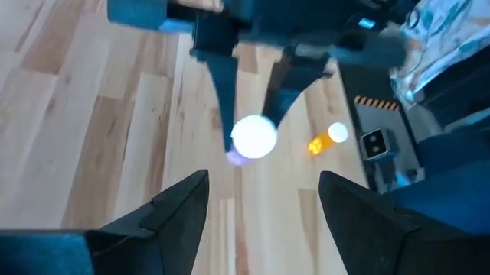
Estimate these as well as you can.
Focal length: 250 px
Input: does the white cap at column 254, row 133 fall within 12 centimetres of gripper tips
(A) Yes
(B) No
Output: (A) Yes
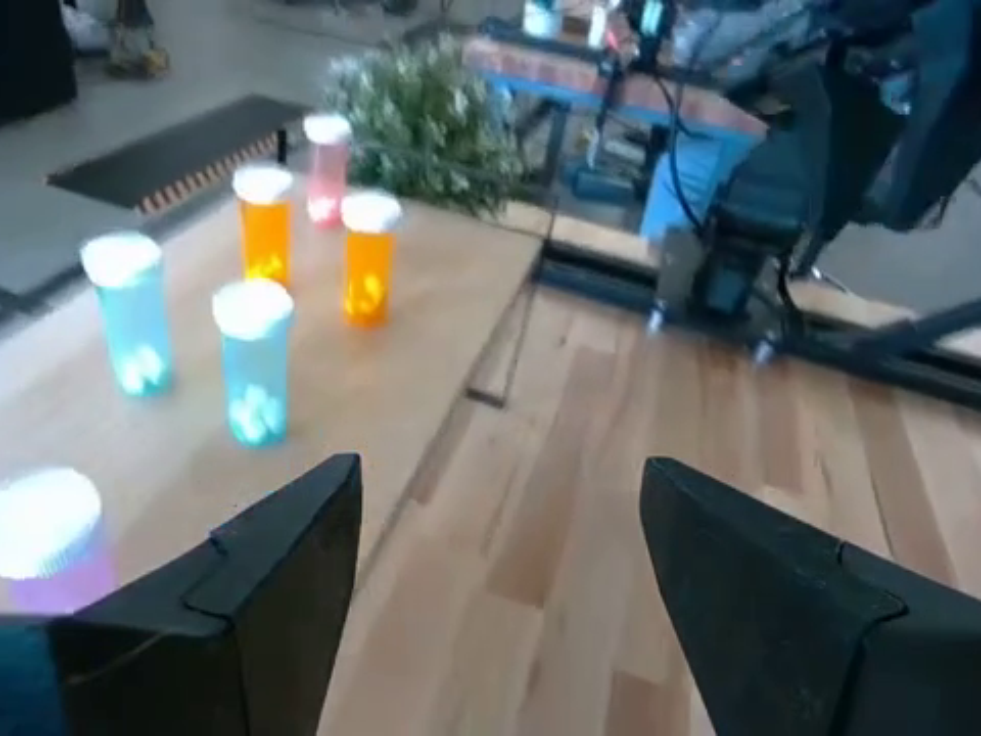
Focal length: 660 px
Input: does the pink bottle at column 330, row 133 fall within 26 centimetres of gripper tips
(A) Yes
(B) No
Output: (B) No
